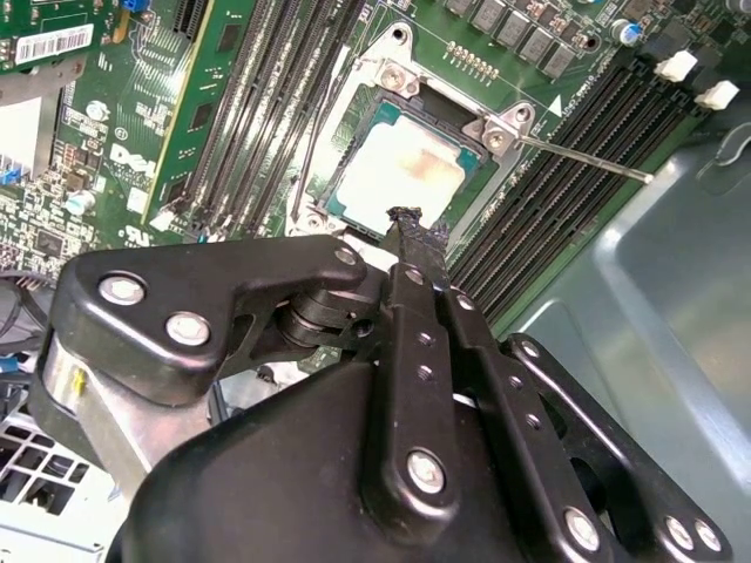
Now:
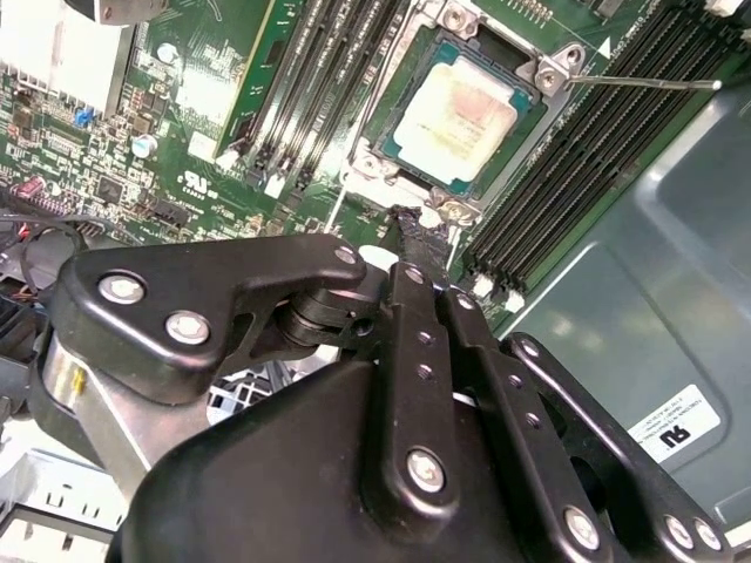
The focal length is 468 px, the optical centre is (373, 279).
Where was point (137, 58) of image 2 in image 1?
[67, 114]
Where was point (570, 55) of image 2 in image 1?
[520, 113]
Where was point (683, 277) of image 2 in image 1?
[634, 354]
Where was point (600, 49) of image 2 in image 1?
[550, 108]
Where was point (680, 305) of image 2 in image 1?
[629, 386]
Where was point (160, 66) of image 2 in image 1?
[91, 123]
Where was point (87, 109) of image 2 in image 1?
[14, 167]
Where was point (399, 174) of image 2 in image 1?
[346, 231]
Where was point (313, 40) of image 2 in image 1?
[247, 98]
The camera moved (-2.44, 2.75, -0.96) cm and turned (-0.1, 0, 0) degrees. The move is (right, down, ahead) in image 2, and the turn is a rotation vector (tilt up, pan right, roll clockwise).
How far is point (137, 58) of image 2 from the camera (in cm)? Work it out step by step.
Same point in image 1: (67, 114)
Lens distortion: small
With the camera's turn undone = (67, 114) rotated by (0.1, 0, 0) degrees = (67, 113)
Parallax in x = 67 - 137 = -70 px
Pixels from centre = 67 - 373 = -306 px
Depth = (focal length * move right - pixels from centre * move ahead) / parallax = (468 * (-2.44) - (-306) * (-0.96)) / (-70) = (-1141.92 - 293.76) / (-70) = -1435.68 / (-70) = 20.5 cm
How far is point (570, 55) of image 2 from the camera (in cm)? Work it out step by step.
Same point in image 1: (520, 113)
Lens distortion: small
With the camera's turn undone = (520, 113) rotated by (0.1, 0, 0) degrees = (520, 112)
Parallax in y = 112 - 55 = 57 px
Pixels from centre = 112 - 279 = -167 px
Depth = (focal length * move down - pixels from centre * move ahead) / parallax = (468 * 2.75 - (-167) * (-0.96)) / 57 = (1287 - 160.32) / 57 = 1126.68 / 57 = 19.8 cm
